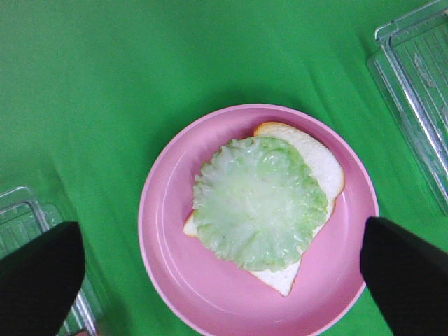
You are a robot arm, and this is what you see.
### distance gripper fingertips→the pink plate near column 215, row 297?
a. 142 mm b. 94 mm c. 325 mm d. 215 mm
d

